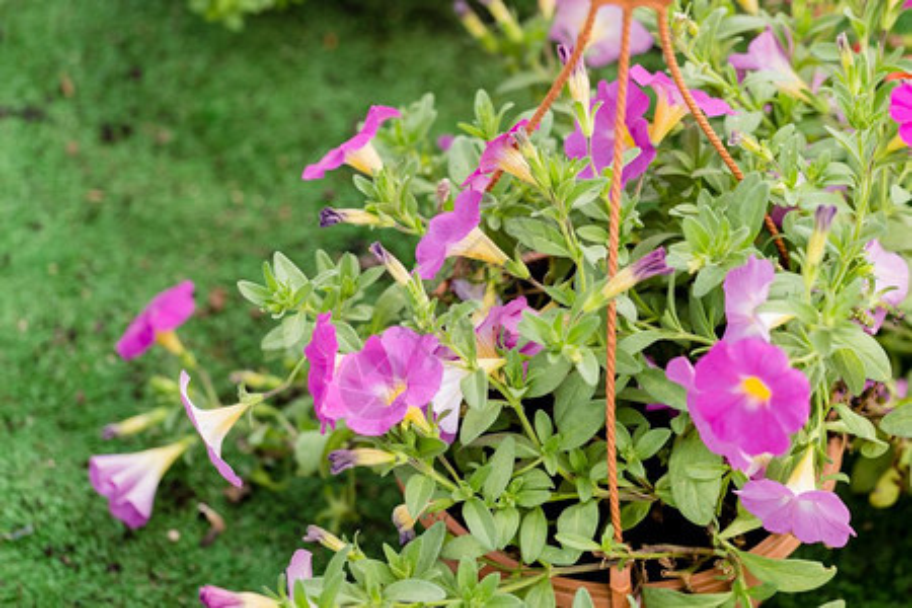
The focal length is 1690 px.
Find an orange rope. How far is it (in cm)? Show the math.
Location: (706, 124)
Endpoints: (657, 9), (787, 266)
Size in pixels = √((787 − 657)² + (266 − 9)²) = 288 px
True size ≈ 14.0 cm
Depth = focal length × true size ÷ size in pixels = 1690 × 14.0 ÷ 288 = 82.2 cm
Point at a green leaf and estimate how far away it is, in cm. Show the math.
Location: (787, 572)
Endpoints: (742, 562), (829, 578)
Size in pixels = √((829 − 742)² + (578 − 562)²) = 88 px
True size ≈ 4.5 cm
Depth = focal length × true size ÷ size in pixels = 1690 × 4.5 ÷ 88 = 86.4 cm
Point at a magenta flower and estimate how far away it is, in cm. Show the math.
Location: (744, 398)
Endpoints: (671, 361), (799, 428)
Size in pixels = √((799 − 671)² + (428 − 361)²) = 144 px
True size ≈ 6.6 cm
Depth = focal length × true size ÷ size in pixels = 1690 × 6.6 ÷ 144 = 77.5 cm
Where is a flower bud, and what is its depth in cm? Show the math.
Location: (359, 459)
Endpoints: (331, 461), (394, 454)
Size in pixels = √((394 − 331)² + (461 − 454)²) = 63 px
True size ≈ 3.2 cm
Depth = focal length × true size ÷ size in pixels = 1690 × 3.2 ÷ 63 = 85.8 cm
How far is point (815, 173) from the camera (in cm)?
90.1
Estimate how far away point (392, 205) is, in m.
0.92
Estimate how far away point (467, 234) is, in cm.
85.9
